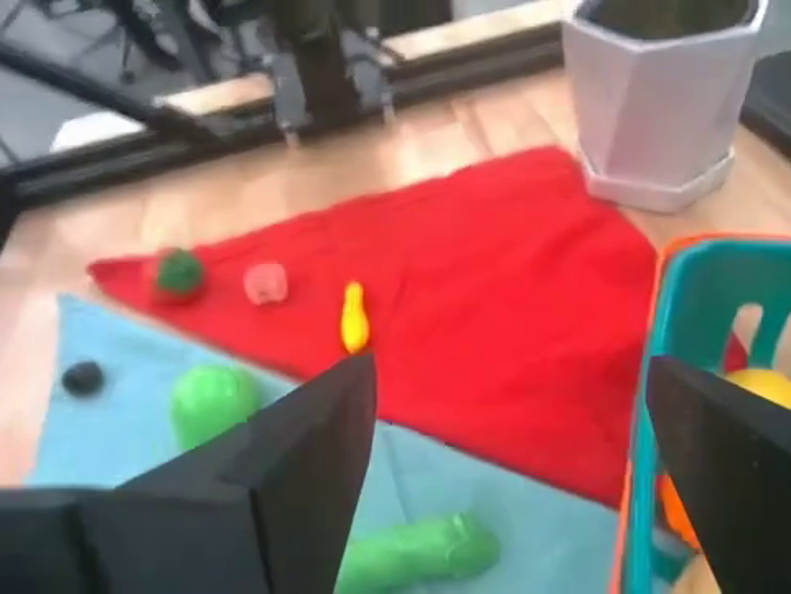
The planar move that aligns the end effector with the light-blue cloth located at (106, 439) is twenty-five centimetres to the left and sixteen centimetres down.
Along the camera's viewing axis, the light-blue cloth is thirty-five centimetres out.
